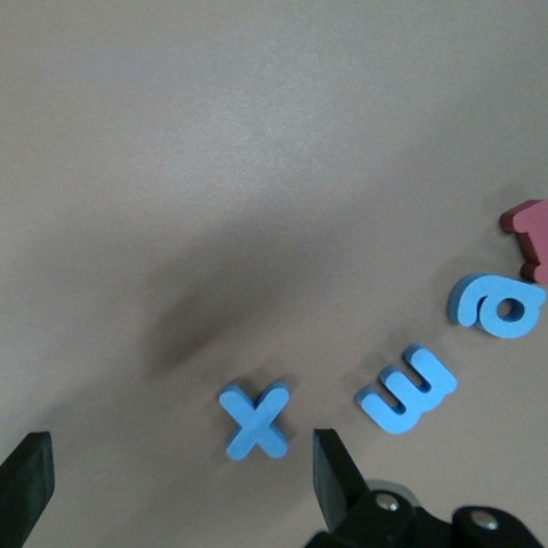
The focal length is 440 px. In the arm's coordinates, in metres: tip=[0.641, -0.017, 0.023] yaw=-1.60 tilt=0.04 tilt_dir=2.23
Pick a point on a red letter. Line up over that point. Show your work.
Red letter: pixel (528, 219)
Where the gripper would land: (189, 404)
Offset right in the image ≈ 0.135 m
Offset up in the image ≈ 0.078 m
Image right, in the arm's axes = (cos(yaw), sin(yaw)) = (cos(-1.60), sin(-1.60)) = (-0.029, -1.000)
Image up, in the arm's axes = (-sin(yaw), cos(yaw)) = (1.000, -0.029)
Move = offset right * image right + offset up * image up = 0.135 * (-0.029, -1.000) + 0.078 * (1.000, -0.029) = (0.074, -0.137) m
Goal = tip + move = (0.641, -0.017) + (0.074, -0.137) = (0.715, -0.154) m
Length of the move = sqrt(0.074^2 + (-0.137)^2) = 0.156 m
Already lined up (within 0.02 m)? 0.156 >= 0.02, so no
